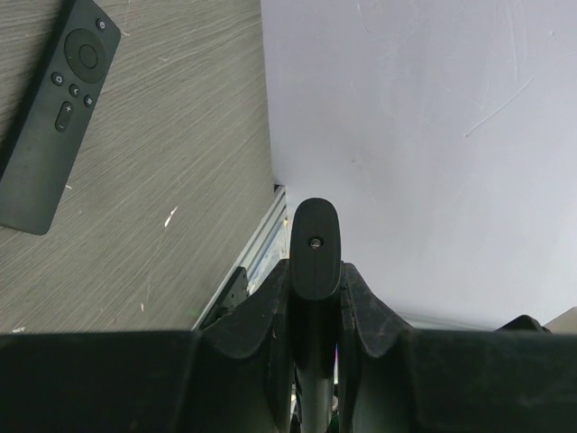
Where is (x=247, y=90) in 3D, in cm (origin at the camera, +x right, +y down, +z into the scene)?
(-5.4, -17.0, 53.3)

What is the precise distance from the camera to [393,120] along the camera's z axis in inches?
23.53

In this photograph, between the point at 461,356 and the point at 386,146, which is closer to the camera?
the point at 461,356

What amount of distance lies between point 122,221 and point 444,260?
0.590 metres

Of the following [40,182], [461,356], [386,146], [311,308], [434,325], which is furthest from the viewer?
[434,325]

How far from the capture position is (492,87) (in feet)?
1.733

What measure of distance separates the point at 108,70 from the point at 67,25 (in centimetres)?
5.1

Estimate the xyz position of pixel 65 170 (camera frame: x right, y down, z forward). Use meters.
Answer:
(-0.140, -0.029, 0.257)

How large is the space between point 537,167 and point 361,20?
348 millimetres

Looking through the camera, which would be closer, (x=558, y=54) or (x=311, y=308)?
(x=311, y=308)

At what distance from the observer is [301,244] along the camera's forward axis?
11.2cm

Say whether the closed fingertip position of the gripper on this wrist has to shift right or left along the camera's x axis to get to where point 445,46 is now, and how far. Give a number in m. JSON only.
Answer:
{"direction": "right", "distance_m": 0.208}

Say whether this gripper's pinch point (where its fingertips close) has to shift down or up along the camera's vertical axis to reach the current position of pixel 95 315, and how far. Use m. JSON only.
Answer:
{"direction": "down", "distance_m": 0.059}

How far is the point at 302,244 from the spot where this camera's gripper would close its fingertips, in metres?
0.039

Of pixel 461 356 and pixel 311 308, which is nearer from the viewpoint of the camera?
pixel 461 356

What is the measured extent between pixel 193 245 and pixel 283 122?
29.1 centimetres

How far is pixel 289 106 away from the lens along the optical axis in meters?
0.629

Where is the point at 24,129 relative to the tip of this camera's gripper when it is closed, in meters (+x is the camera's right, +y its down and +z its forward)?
(-0.157, -0.068, 0.081)

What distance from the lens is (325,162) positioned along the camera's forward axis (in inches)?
26.61

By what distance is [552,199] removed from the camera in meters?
0.594

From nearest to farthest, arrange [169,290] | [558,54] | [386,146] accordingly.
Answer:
[169,290], [558,54], [386,146]

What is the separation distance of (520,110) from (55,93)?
0.563 meters

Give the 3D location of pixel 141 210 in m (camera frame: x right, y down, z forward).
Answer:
(-0.129, -0.005, 0.355)

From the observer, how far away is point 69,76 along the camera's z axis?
0.251 meters

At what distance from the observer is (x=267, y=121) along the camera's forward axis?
61.7cm

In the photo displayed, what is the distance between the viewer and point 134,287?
360 mm

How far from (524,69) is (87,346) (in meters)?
0.617
